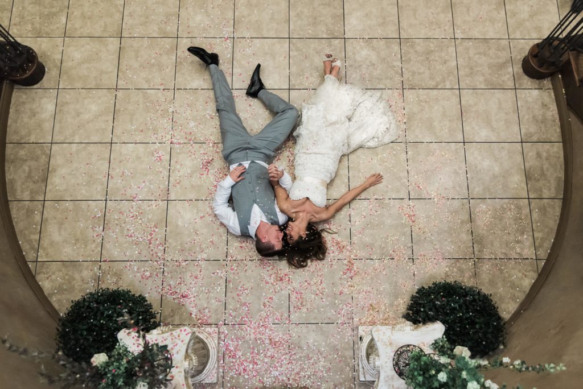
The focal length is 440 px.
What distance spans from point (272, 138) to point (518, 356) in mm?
2214

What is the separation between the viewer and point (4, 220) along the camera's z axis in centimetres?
314

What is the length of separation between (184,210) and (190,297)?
650mm

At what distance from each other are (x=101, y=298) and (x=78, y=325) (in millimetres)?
185

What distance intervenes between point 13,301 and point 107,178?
104 cm

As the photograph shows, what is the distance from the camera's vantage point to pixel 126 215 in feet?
10.8

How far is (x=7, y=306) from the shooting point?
9.06 feet

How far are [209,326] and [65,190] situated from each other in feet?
4.94

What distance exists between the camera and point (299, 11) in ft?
11.9

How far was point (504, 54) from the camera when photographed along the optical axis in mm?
3602

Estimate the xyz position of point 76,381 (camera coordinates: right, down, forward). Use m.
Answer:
(-1.08, 0.94, 2.20)

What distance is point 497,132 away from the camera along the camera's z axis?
3.47 m

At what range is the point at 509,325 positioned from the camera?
10.2 ft

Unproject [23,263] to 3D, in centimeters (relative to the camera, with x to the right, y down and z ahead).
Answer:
(-191, 49, 312)

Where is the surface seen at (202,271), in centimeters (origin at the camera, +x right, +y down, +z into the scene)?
(-65, 57, 323)

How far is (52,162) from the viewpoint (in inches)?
133

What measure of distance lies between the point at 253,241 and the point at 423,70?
1.95 m

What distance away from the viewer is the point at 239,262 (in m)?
3.24
